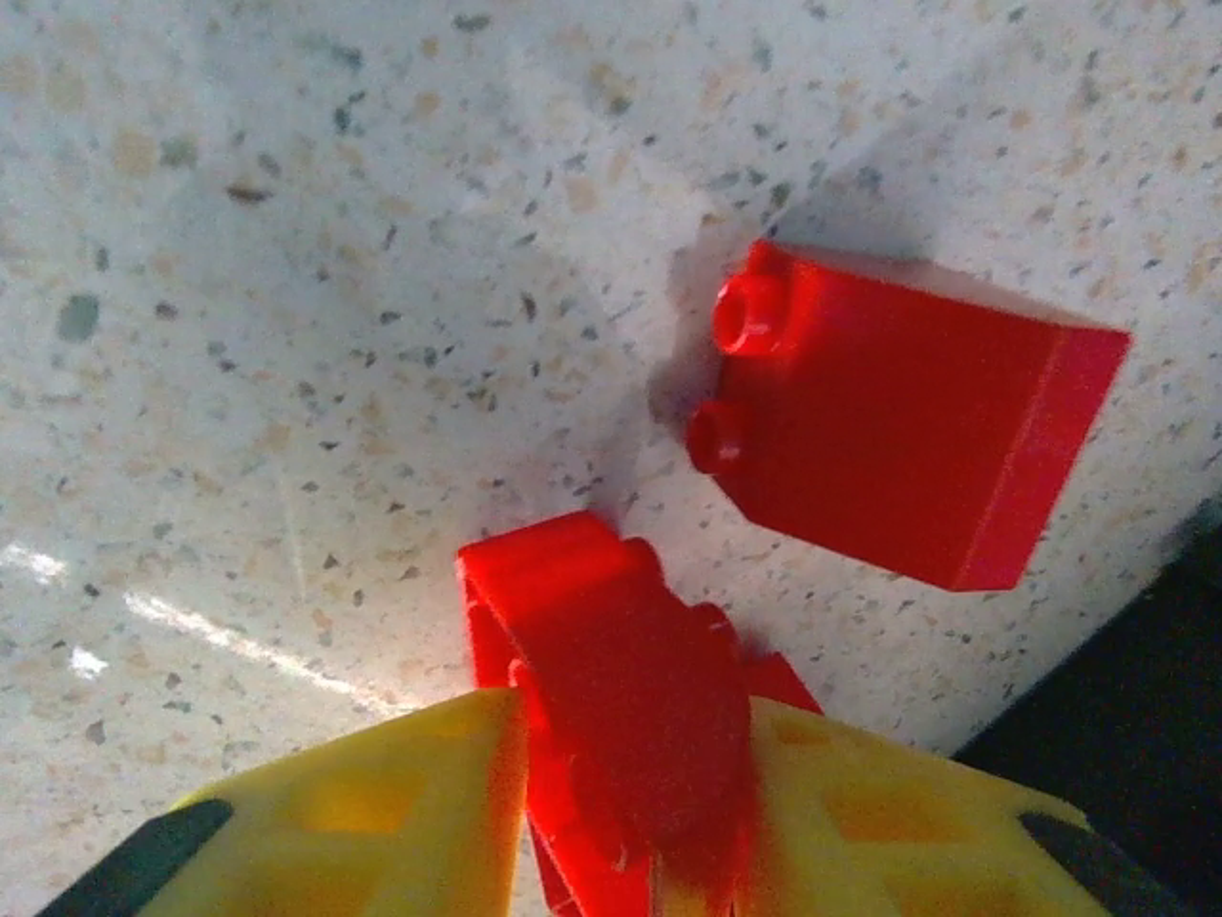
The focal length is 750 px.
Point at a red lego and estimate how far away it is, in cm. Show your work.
Location: (902, 411)
Edges: (720, 350), (1068, 472)
Apparent size = √((1068 - 720)² + (472 - 350)²) = 369 px
True size ≈ 4.2 cm
Depth = focal length × true size / apparent size = 750 × 4.2 / 369 = 8.5 cm
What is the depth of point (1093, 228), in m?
0.106
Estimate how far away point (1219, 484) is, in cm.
14.2
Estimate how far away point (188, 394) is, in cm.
8.1
